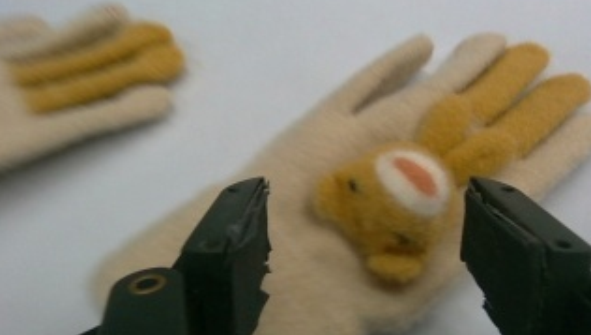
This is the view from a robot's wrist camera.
> For this image, determine the depth of pixel column 412, row 83.
167 millimeters
> Please compute the straight-line distance between pixel column 53, row 45 and pixel column 238, row 96.
80 millimeters
> Depth to pixel column 238, row 96, please.
191 millimeters
> how far is it pixel column 262, row 165 to pixel column 418, row 17
136 millimeters
